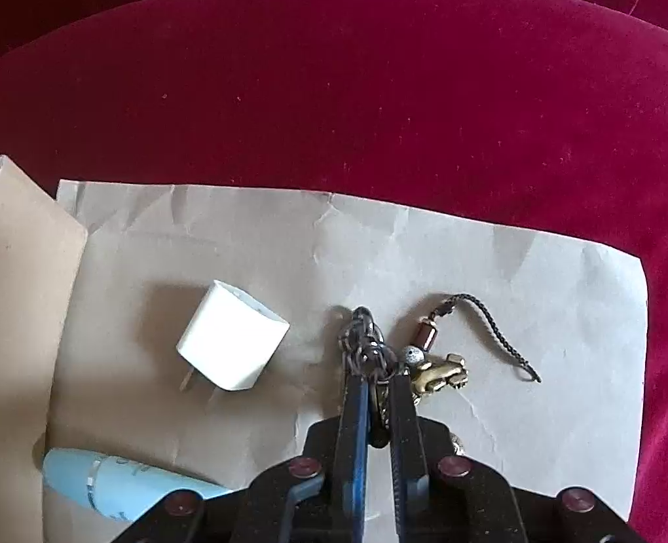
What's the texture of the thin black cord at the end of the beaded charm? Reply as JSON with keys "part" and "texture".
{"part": "black cord", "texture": "braided"}

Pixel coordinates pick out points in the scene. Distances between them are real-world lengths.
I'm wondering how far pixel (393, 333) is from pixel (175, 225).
4.2in.

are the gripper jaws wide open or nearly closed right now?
nearly closed, small gap

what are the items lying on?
creased brown paper over a dark red surface

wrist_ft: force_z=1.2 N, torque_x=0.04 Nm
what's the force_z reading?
1.2 N

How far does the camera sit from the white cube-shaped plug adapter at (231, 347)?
5.2in.

